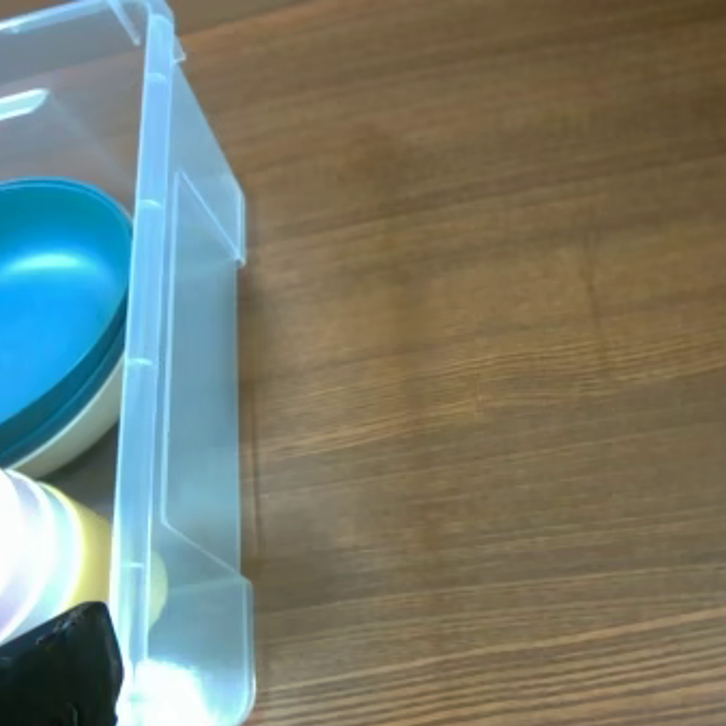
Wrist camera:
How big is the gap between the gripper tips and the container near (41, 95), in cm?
44.6cm.
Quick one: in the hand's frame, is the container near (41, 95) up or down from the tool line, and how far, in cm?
5.7cm up.
